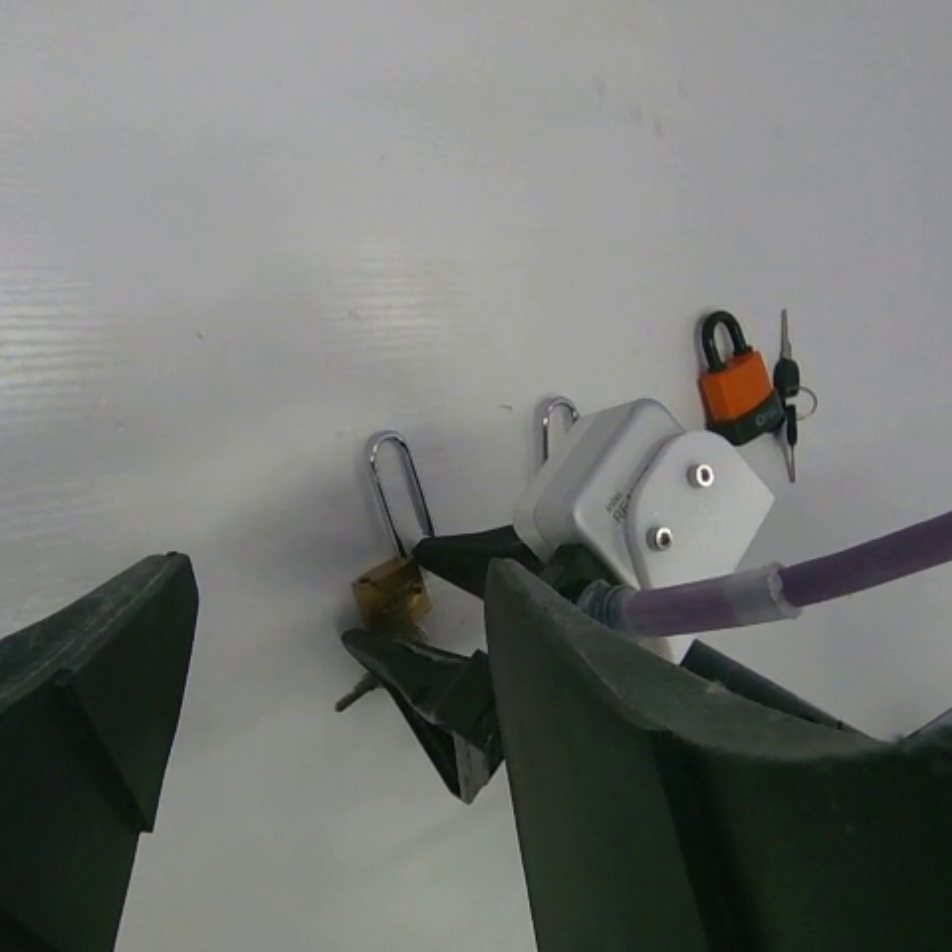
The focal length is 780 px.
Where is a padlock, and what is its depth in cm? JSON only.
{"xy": [738, 395], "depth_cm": 42.9}
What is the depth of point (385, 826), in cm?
34.8
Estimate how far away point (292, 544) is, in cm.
31.3
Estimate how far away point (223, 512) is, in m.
0.297
